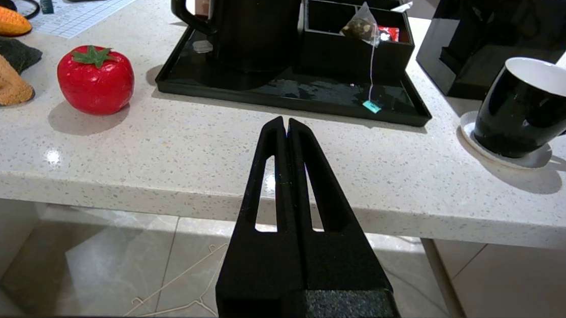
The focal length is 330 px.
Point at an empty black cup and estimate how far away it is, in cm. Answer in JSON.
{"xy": [523, 107], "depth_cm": 36.0}
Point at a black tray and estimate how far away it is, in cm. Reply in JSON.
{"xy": [287, 94], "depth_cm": 44.7}
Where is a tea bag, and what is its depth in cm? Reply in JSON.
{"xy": [359, 28], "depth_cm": 49.0}
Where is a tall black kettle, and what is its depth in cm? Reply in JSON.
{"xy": [257, 15], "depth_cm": 43.2}
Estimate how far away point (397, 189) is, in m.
0.344
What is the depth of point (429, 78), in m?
0.545
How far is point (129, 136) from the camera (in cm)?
35.6
